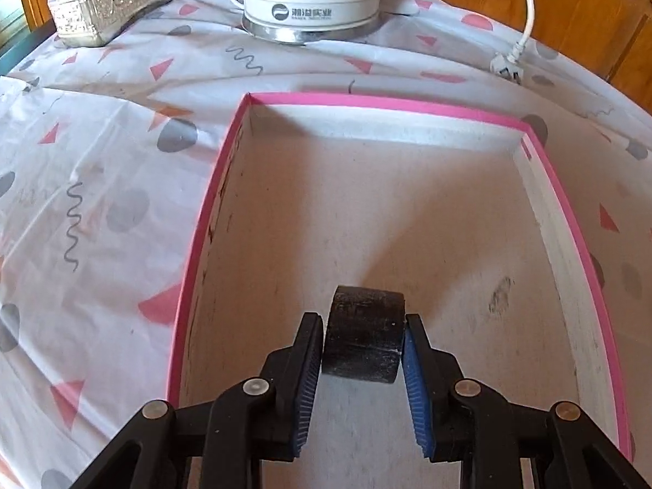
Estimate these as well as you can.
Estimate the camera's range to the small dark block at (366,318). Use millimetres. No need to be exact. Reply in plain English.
The small dark block at (366,318) has a depth from the camera of 108 millimetres.

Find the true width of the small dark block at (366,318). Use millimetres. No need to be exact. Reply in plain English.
Width-wise, the small dark block at (366,318) comes in at 25 millimetres.

